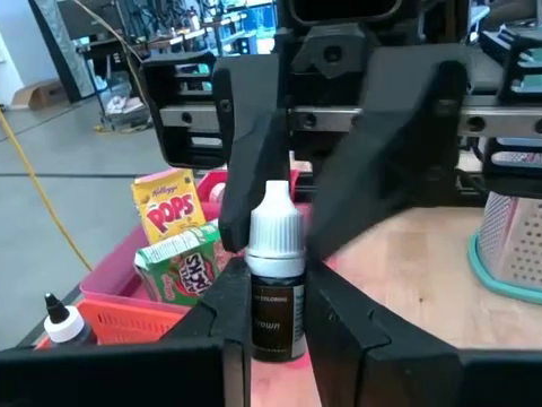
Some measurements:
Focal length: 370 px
How far from the camera would you say point (x=254, y=86) is? (Unit: centimetres)
Answer:
13.5
Ranking point (x=253, y=382) and point (x=178, y=23) by distance from the camera, which comes out farther?
Answer:
point (x=178, y=23)
farther from camera: point (x=23, y=54) than point (x=32, y=237)? (yes/no)
Answer:
yes
What depth would a depth sensor at the camera report for point (x=400, y=219)? (Unit: centimetres)
Answer:
51.9
Please report the distance between the lens and point (x=293, y=81). (Unit: centimetres)
Answer:
15.6
